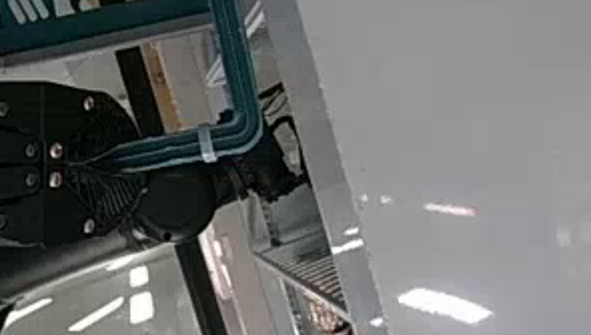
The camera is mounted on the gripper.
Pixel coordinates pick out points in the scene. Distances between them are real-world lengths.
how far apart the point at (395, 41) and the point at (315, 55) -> 4.1 cm
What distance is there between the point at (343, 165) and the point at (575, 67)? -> 14.4 cm
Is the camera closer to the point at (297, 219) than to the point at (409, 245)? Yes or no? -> no
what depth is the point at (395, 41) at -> 20.9 cm
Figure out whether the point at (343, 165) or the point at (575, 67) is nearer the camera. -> the point at (343, 165)
